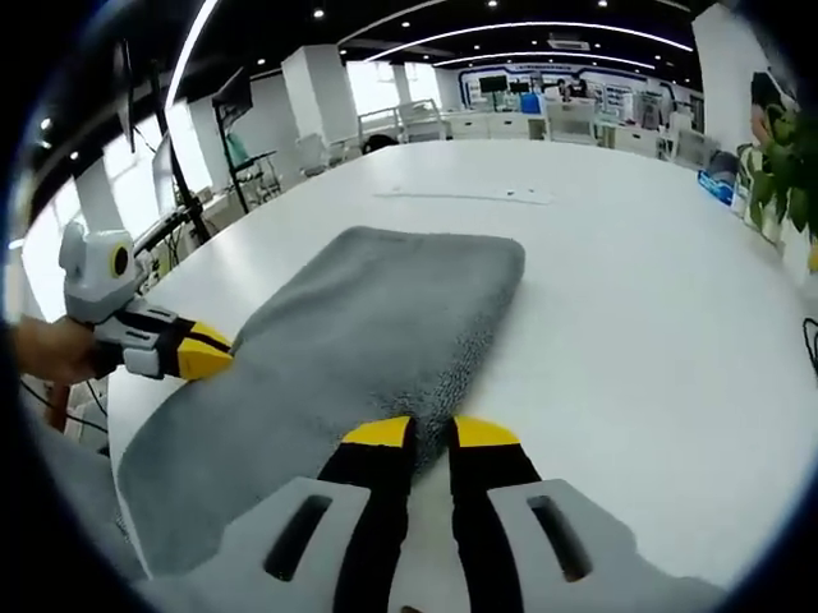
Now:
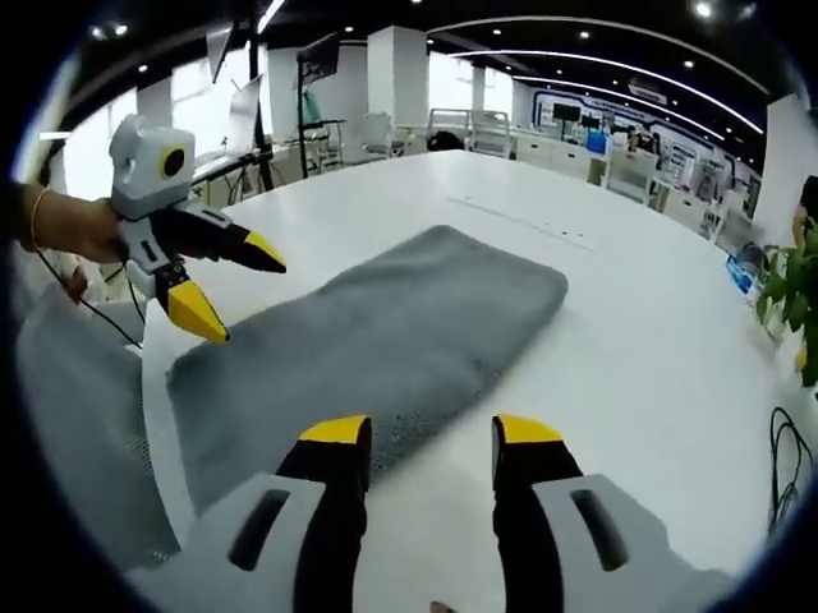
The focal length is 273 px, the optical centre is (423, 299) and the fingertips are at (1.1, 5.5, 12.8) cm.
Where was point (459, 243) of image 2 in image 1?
[376, 241]
